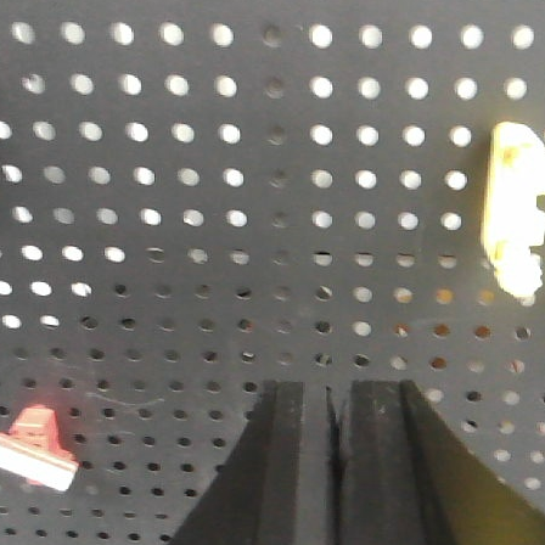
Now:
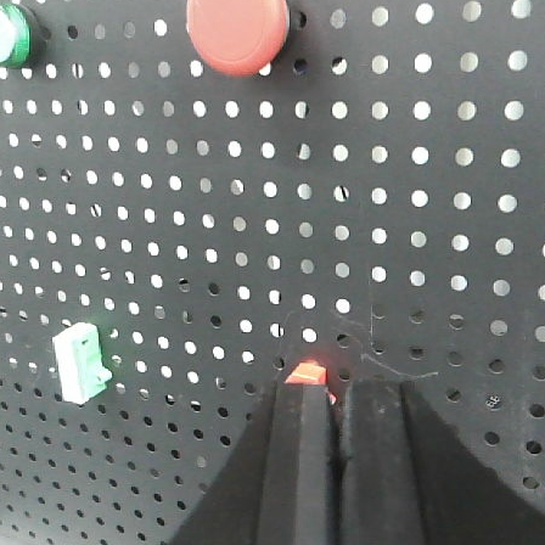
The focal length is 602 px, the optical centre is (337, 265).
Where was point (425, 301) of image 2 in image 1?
[139, 342]
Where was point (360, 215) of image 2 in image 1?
[57, 272]
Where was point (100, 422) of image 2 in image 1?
out of view
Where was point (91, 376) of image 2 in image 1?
out of view
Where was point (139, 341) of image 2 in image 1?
out of view
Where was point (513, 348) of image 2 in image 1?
[225, 371]
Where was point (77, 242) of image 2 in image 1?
out of view
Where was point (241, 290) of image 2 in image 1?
out of view
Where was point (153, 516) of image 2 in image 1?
out of view
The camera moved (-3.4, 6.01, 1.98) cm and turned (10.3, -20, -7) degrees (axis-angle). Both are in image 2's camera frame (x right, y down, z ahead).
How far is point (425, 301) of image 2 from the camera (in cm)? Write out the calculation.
Match in image 1: (139, 342)
Lens distortion: small
Without the rotation = (139, 342) rotated by (-10.3, 20, 7) degrees = (339, 437)
Disparity in y = 437 - 301 = 136 px
Pixels from centre = 437 - 265 = 172 px
Depth = (focal length * move down - pixels from centre * move ahead) / disparity = (602 * 6.01 - 172 * 1.98) / 136 = (3618.02 - 340.56) / 136 = 3277.46 / 136 = 24.1 cm
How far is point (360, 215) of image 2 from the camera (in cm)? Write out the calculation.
Match in image 1: (57, 272)
Lens distortion: small
Without the rotation = (57, 272) rotated by (-10.3, 20, 7) degrees = (278, 357)
Disparity in y = 357 - 215 = 142 px
Pixels from centre = 357 - 265 = 92 px
Depth = (focal length * move down - pixels from centre * move ahead) / disparity = (602 * 6.01 - 92 * 1.98) / 142 = (3618.02 - 182.16) / 142 = 3435.86 / 142 = 24.2 cm
